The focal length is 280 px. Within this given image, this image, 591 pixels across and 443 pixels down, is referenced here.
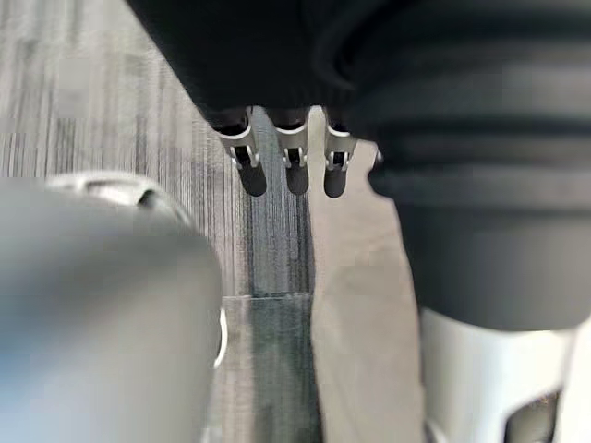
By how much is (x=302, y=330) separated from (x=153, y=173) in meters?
0.436

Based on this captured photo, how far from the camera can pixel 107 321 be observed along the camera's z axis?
14.2 cm

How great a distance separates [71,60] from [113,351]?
65.5 cm

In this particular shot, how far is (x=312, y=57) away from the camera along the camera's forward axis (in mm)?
62

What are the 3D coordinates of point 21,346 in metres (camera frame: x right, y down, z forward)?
(-0.117, 0.049, 0.115)

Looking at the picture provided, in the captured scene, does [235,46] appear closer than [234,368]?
Yes

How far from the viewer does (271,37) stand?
0.059m

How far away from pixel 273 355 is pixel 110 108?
58.5 cm

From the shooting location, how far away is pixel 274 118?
12.9 cm

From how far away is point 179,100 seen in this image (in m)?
0.571

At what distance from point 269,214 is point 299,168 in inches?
16.72

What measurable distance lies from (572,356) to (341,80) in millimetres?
79

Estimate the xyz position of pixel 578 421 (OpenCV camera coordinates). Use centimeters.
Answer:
(13.4, 9.3, 13.2)

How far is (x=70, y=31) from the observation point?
1.764 ft

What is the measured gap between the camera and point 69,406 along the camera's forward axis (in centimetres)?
12.0

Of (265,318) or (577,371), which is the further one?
(265,318)

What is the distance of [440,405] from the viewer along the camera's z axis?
6.4 cm

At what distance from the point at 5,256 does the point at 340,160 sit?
179 millimetres

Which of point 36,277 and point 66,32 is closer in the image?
point 36,277

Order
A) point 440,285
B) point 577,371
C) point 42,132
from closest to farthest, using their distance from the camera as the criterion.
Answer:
point 440,285
point 577,371
point 42,132

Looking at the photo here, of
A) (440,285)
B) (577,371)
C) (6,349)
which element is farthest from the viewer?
(577,371)

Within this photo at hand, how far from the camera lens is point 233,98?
3.20 inches

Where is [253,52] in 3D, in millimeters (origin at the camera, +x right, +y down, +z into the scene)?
(-11, -40, 64)
